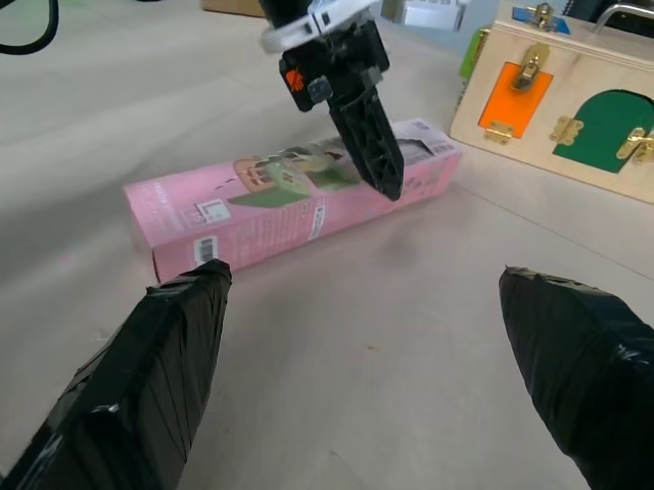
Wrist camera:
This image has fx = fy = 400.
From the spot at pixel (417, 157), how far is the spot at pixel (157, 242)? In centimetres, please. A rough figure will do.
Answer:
I get 20 centimetres.
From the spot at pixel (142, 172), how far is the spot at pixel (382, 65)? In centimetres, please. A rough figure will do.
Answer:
I get 21 centimetres.
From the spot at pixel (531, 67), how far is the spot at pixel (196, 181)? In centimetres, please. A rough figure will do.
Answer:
I get 33 centimetres.
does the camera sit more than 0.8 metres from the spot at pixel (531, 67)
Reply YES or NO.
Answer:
NO
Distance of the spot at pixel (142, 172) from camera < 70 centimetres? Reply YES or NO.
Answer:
YES
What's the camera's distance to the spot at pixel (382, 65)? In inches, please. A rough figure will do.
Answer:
Close to 9 inches.
